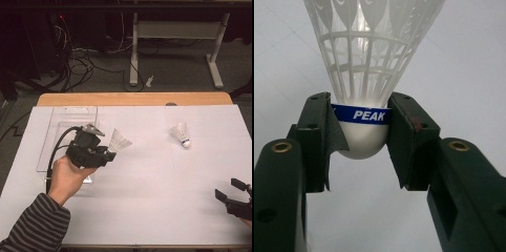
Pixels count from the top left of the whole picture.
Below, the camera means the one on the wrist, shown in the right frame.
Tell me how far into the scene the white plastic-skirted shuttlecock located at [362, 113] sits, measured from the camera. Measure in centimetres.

It's about 9.5 cm away.

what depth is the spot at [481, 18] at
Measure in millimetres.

Roughly 328 mm from the viewpoint.

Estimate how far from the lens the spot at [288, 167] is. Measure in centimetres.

Roughly 6.4 cm.

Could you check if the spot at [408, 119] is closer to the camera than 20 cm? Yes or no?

Yes

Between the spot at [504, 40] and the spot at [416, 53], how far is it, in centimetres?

Approximately 12.8 cm.

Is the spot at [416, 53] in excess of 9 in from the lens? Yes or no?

Yes

